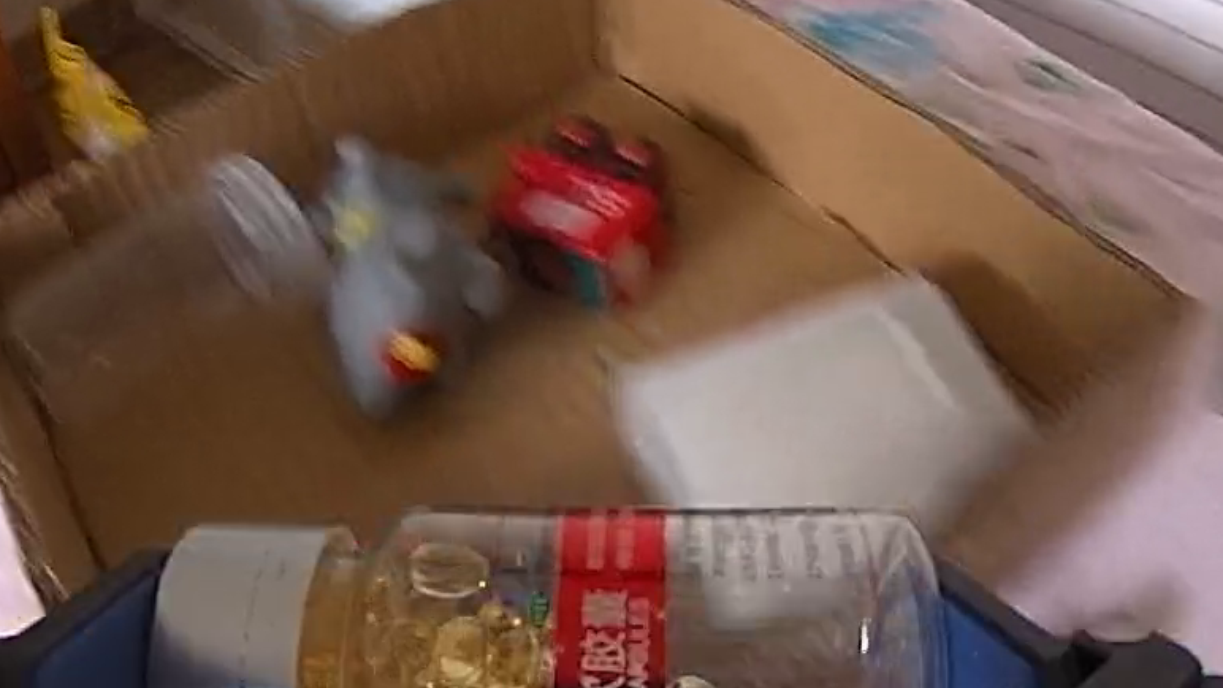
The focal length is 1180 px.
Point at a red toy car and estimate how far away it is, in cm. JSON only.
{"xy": [583, 198], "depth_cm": 34.8}
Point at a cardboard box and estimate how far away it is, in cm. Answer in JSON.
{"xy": [811, 184], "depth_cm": 36.8}
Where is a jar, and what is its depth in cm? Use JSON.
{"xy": [504, 685], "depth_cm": 11.5}
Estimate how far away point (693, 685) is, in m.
0.114
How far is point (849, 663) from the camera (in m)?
0.114
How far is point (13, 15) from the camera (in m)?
1.439
